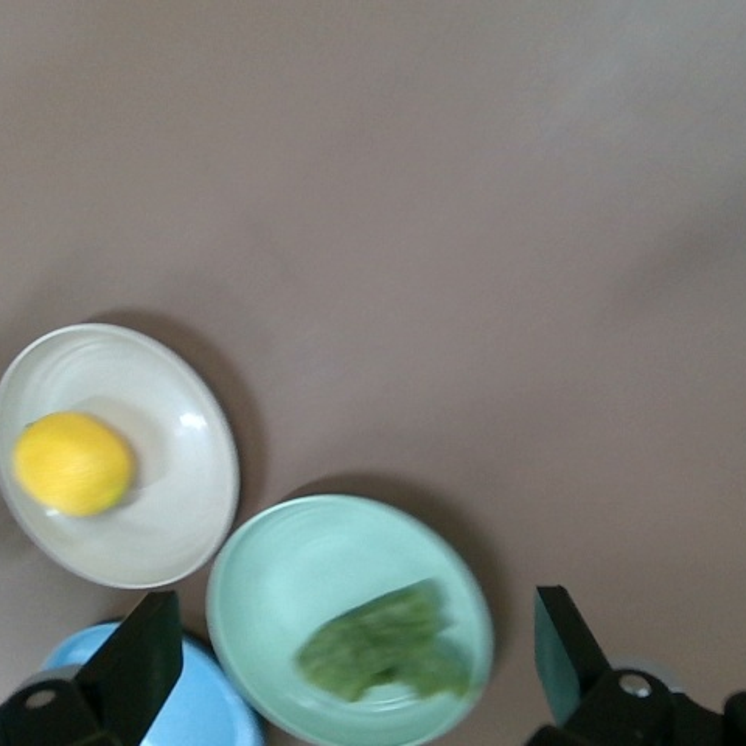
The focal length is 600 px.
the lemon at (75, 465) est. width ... 0.078 meters
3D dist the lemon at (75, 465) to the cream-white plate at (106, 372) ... 0.066 meters
